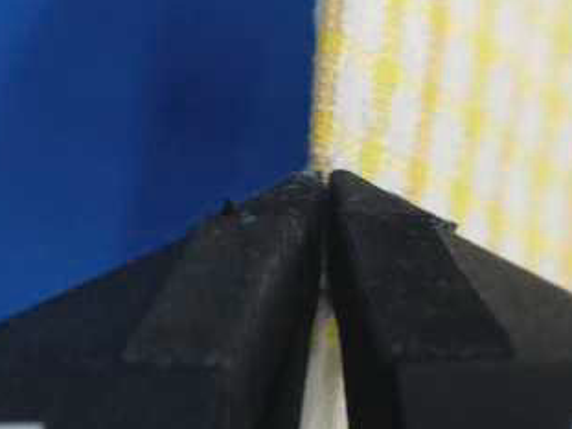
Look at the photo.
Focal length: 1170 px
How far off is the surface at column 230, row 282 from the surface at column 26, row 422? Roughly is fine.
3 centimeters

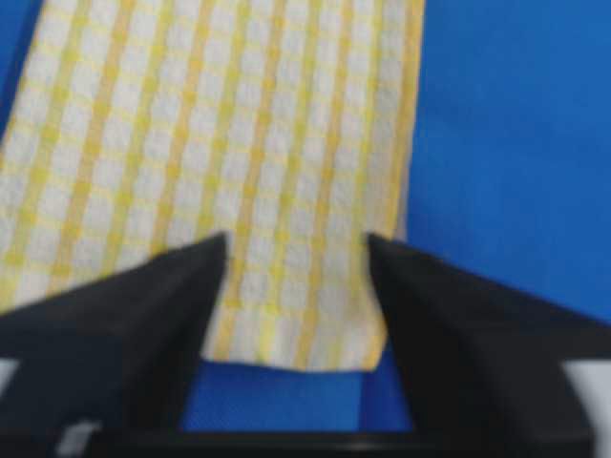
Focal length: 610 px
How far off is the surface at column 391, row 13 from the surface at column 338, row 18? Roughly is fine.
2 centimeters

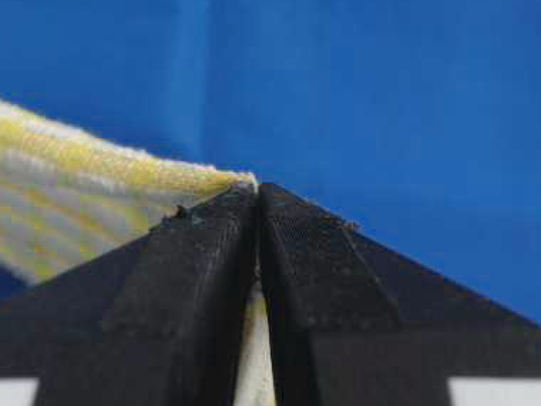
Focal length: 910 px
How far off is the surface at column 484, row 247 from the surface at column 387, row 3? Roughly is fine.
10 centimeters

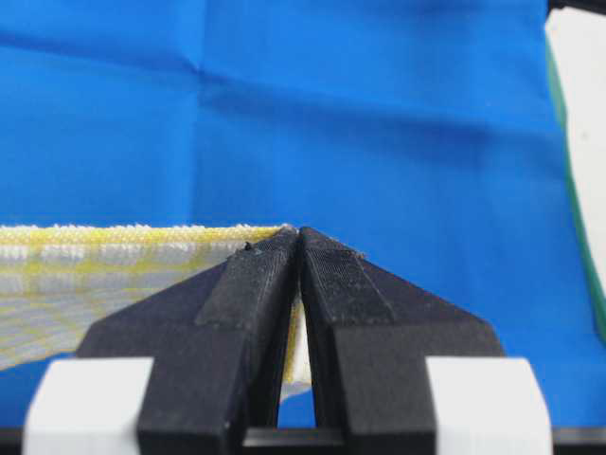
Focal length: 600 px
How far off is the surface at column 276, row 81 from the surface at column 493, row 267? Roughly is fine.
18 centimeters

